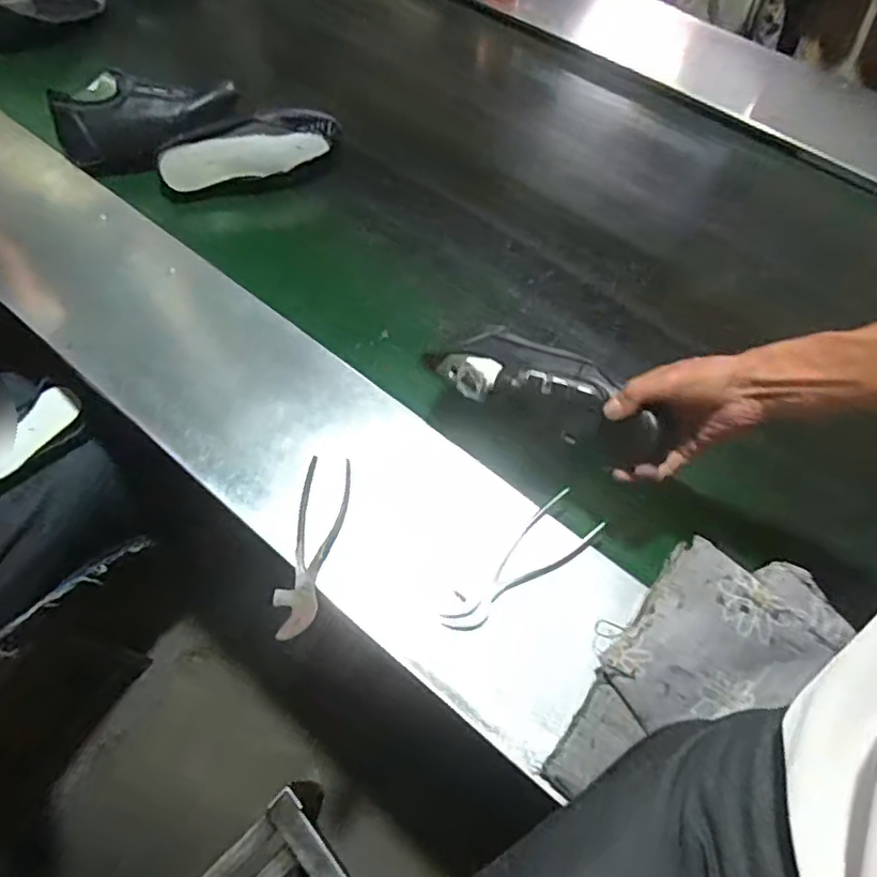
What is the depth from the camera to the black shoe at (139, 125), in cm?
96.7
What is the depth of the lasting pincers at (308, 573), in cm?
65.9
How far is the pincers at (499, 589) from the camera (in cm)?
64.3
